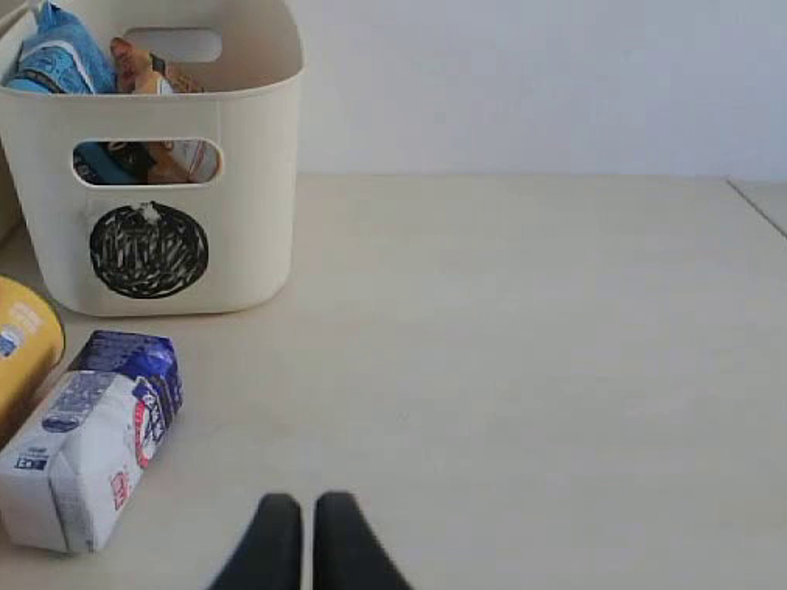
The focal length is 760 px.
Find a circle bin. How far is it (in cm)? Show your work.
Position in the image: (226, 256)
Edges: (8, 158), (296, 158)
Span in the image = 296 − 8 = 288 px
Real span ≈ 15.8 cm
Depth = focal length × real span / span in the image = 760 × 15.8 / 288 = 41.7 cm
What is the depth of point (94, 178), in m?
0.465
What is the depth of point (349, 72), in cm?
61.8
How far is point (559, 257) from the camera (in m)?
0.553
